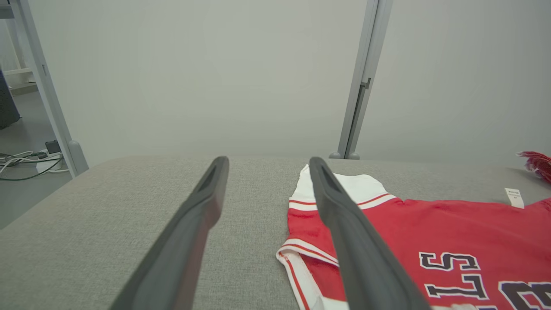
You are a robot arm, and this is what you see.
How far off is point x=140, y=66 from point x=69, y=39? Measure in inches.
roughly 9.0 in

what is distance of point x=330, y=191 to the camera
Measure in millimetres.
roughly 82 mm

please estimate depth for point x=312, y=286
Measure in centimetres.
roughly 20.0 cm

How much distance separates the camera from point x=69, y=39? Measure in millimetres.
roughly 620 mm

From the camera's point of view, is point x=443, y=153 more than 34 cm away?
yes

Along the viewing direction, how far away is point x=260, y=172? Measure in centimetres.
roughly 39.7 cm

